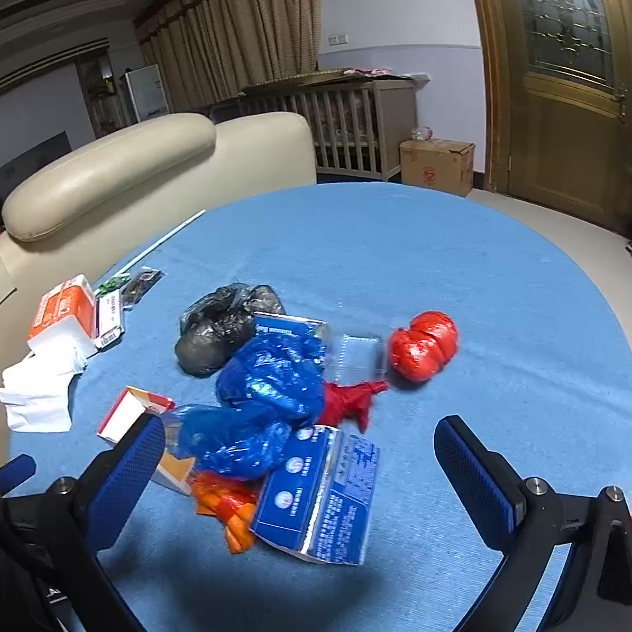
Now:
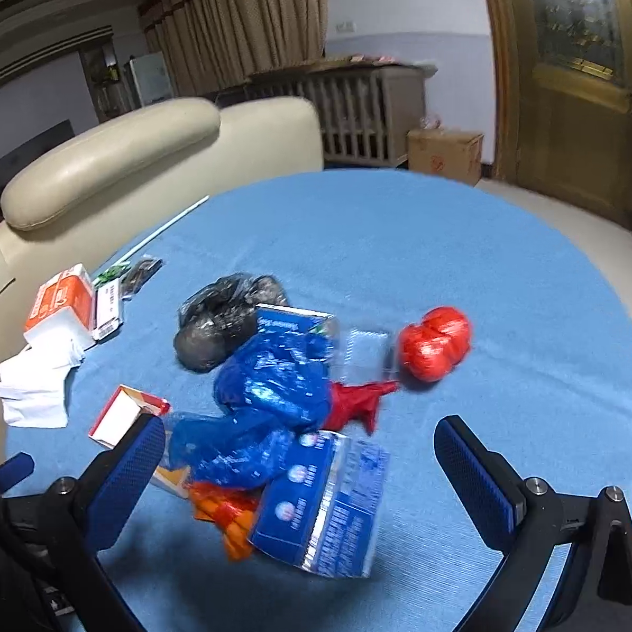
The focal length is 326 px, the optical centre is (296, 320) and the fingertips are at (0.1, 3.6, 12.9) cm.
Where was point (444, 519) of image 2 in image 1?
[435, 510]
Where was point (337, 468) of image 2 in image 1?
[331, 459]
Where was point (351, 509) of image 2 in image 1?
[346, 498]
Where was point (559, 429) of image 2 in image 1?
[546, 424]
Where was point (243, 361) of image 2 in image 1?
[244, 360]
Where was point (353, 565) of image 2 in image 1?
[349, 552]
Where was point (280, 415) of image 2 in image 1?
[278, 408]
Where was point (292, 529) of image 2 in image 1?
[291, 516]
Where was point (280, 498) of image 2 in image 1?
[279, 488]
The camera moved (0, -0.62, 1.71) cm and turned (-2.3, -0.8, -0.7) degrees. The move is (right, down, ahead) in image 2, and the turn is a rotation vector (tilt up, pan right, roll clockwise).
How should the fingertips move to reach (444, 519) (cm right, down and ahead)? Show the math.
Same point in image 1: (435, 510)
Lens distortion: too large to triangulate
Estimated depth: about 17.0 cm
Right of the camera: about 9.8 cm
Down from the camera: about 13.2 cm
Offset = (right, down, depth) - fingertips = (9.8, 13.2, 17.0) - (0.1, 3.6, 12.9) = (9.7, 9.6, 4.1) cm
Between the fingers? no
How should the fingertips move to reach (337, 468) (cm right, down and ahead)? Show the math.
Same point in image 1: (331, 459)
Lens distortion: small
With the camera's turn undone = (331, 459) rotated by (2.3, 0.8, 0.7) degrees = (333, 444)
Disparity in y = 444 - 468 = -24 px
Pixels from centre = 444 - 320 = 124 px
Depth = (focal length * move down - pixels from centre * move ahead) / disparity = (326 * (-0.62) - 124 * 1.71) / (-24) = (-202.12 - 212.04) / (-24) = -414.16 / (-24) = 17.3 cm
Right of the camera: about 2.3 cm
Down from the camera: about 8.5 cm
Offset = (right, down, depth) - fingertips = (2.3, 8.5, 17.3) - (0.1, 3.6, 12.9) = (2.2, 4.9, 4.4) cm
Between the fingers? no
